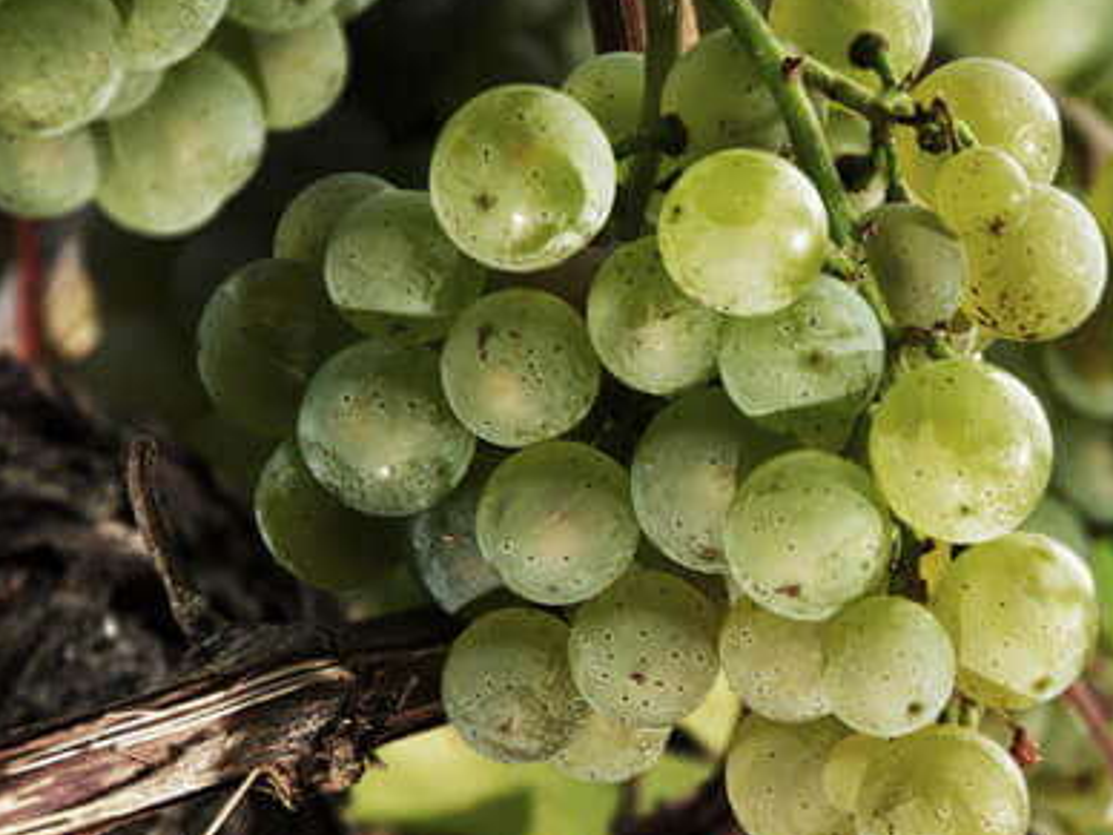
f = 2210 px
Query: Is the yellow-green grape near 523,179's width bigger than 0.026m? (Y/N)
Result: N.
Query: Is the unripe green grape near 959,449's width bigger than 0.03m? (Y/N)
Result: N.
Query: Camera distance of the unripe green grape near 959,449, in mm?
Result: 159mm from the camera.
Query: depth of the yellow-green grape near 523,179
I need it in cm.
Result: Around 16.2cm.
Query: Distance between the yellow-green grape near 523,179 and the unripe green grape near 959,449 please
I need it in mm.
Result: Best guess: 37mm.
